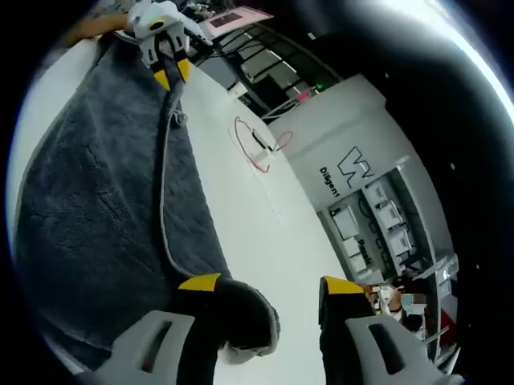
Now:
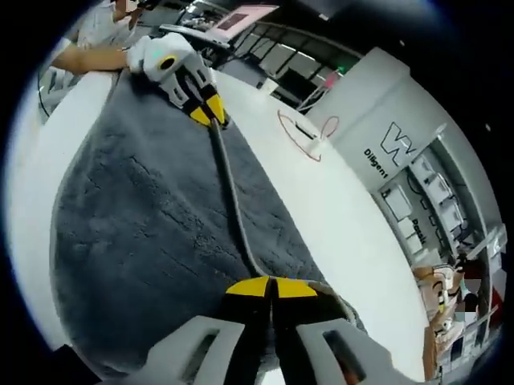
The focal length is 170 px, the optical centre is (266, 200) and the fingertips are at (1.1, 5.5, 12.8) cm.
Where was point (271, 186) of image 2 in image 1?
[201, 191]
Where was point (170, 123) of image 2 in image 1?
[129, 116]
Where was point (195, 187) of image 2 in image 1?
[132, 181]
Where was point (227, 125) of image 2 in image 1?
[178, 121]
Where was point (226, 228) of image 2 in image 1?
[149, 223]
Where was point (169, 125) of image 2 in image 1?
[127, 119]
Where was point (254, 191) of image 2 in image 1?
[182, 194]
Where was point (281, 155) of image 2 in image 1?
[225, 160]
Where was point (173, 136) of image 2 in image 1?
[126, 130]
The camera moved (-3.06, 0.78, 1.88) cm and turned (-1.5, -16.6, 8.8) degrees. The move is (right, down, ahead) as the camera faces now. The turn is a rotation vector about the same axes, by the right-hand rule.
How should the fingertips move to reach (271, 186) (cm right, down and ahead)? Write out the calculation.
Same point in image 1: (201, 191)
Lens distortion: too large to triangulate
Depth by eye ≈ 23.7 cm
Right of the camera = (x − centre x) × depth ÷ focal length = (271 − 266) × 23.7 ÷ 170 = 0.7 cm
Down from the camera = (y − centre y) × depth ÷ focal length = (186 − 200) × 23.7 ÷ 170 = -2.0 cm
Offset = (right, down, depth) − fingertips = (0.7, -2.0, 23.7) − (1.1, 5.5, 12.8) = (-0.4, -7.5, 10.9) cm
Between the fingers? no
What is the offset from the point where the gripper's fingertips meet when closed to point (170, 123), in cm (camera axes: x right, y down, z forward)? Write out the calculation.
Same point in image 1: (129, 116)
Lens distortion: too large to triangulate
Depth by eye ≈ 18.8 cm
Right of the camera ≈ -13.1 cm
Down from the camera ≈ -10.6 cm
Offset = (right, down, depth) − fingertips = (-13.1, -10.6, 18.8) − (1.1, 5.5, 12.8) = (-14.2, -16.1, 6.0) cm
Between the fingers? no
